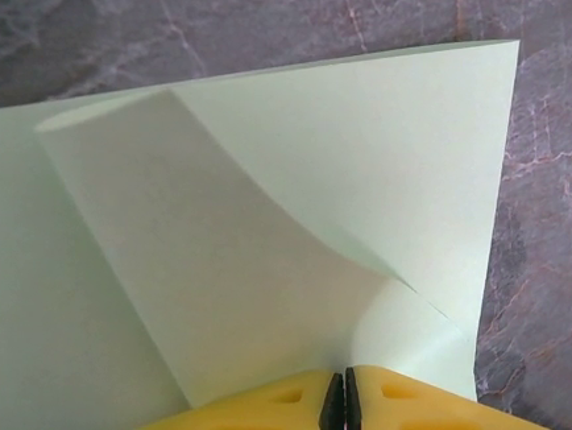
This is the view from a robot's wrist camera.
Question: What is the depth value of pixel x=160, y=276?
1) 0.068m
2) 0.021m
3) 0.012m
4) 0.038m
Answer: 1

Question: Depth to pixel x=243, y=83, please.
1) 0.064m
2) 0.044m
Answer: 1

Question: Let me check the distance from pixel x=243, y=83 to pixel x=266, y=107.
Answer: 0.004m.

